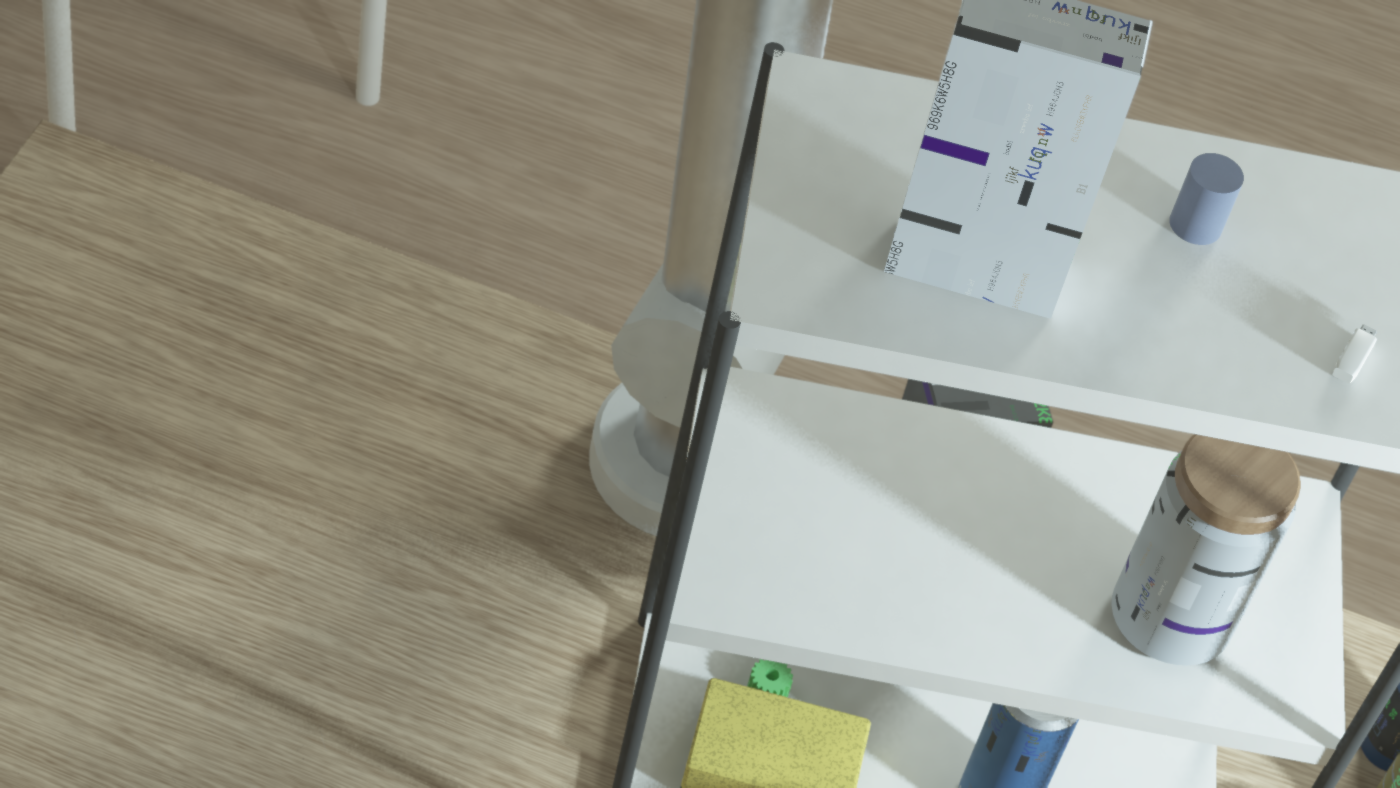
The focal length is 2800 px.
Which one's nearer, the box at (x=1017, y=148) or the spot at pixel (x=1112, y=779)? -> The box at (x=1017, y=148)
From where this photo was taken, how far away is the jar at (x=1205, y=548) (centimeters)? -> Approx. 150 centimetres
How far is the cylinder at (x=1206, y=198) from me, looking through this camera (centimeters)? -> Approx. 141 centimetres
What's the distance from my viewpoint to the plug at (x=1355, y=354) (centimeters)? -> Approx. 139 centimetres
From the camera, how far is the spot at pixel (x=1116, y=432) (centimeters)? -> Approx. 318 centimetres
